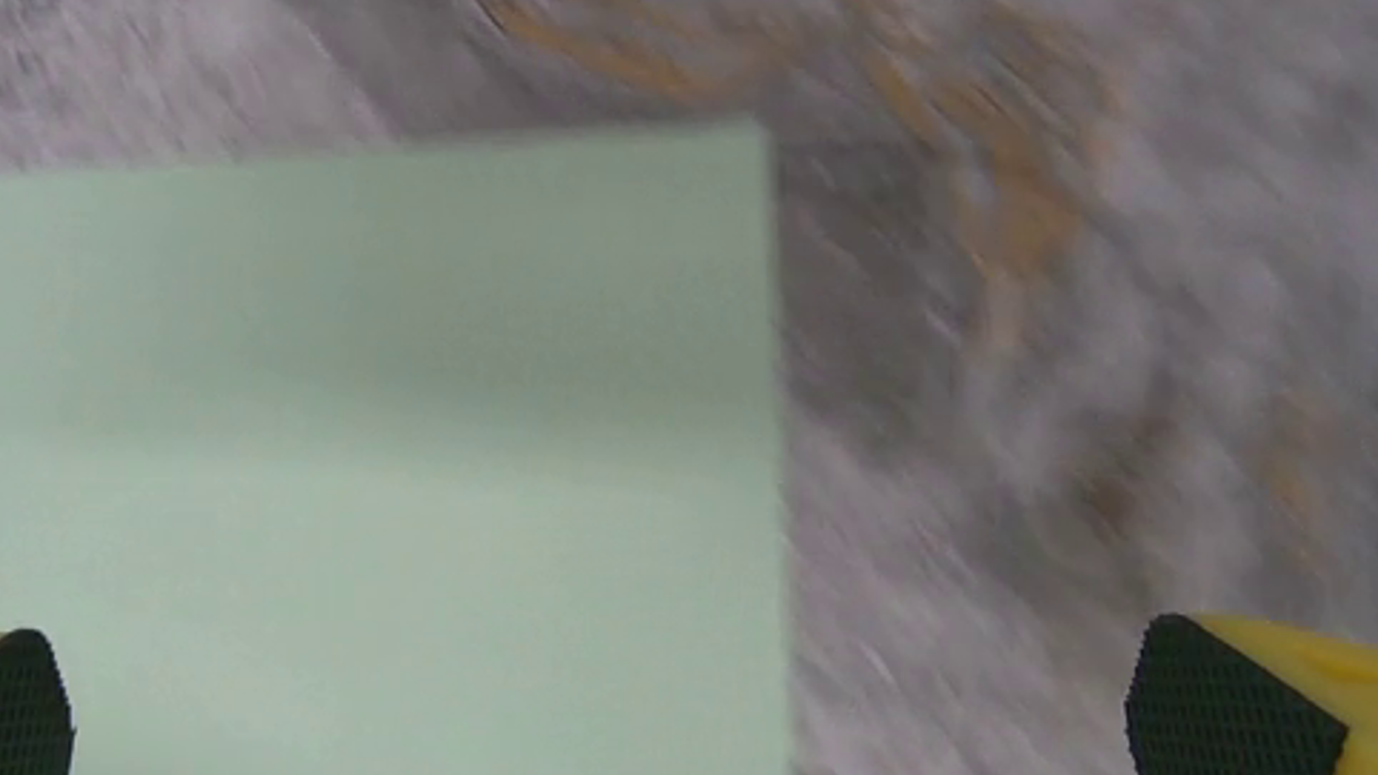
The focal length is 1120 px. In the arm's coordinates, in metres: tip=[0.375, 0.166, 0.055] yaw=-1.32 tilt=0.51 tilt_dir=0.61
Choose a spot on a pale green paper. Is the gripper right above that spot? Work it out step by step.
Pale green paper: at (364, 467)
Spot straight below the gripper: (658, 570)
Offset right in the picture ≈ -0.035 m
Offset up in the picture ≈ 0.011 m
Picture right, in the arm's axes = (cos(yaw), sin(yaw)) = (cos(-1.32), sin(-1.32)) = (0.248, -0.969)
Picture up, in the arm's axes = (-sin(yaw), cos(yaw)) = (0.969, 0.248)
Move = offset right × picture right + offset up × picture up = -0.035 × (0.248, -0.969) + 0.011 × (0.969, 0.248) = (0.002, 0.037) m
Goal = tip + move = (0.375, 0.166) + (0.002, 0.037) = (0.377, 0.203) m
Length of the move = √(0.002² + 0.037²) = 0.037 m
Lined up (within 0.02 m)? 0.037 ≥ 0.02, so no
